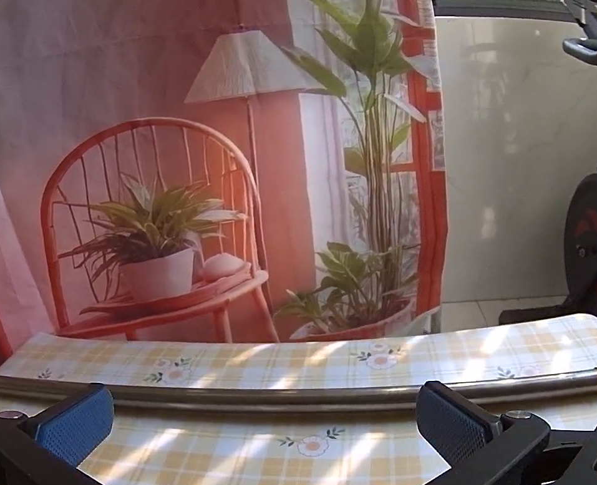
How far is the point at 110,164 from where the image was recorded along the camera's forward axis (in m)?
0.743

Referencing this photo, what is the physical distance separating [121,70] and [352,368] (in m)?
0.592

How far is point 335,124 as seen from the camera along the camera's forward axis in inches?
36.74

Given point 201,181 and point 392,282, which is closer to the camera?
point 201,181

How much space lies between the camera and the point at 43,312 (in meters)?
0.755

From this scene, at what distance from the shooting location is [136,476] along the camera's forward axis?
16.36 inches

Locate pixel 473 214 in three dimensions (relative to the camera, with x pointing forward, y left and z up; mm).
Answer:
(1482, -584, 98)

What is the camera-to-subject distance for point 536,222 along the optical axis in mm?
1456

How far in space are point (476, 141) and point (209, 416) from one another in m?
1.242

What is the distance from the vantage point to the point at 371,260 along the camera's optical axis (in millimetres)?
1065

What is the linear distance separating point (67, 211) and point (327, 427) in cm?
56.1

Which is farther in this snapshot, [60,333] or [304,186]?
[304,186]

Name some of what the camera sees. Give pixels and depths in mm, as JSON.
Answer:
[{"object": "table", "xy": [287, 463], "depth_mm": 425}, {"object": "printed backdrop", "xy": [130, 90], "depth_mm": 722}, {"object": "long metal rod", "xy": [255, 394], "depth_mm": 492}]

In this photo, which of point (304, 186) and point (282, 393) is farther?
point (304, 186)

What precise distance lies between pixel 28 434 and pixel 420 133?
1.062m

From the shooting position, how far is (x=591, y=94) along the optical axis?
1.274m

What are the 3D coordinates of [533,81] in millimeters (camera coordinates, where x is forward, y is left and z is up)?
(1308, -764, 527)

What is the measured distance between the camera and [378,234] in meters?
1.057
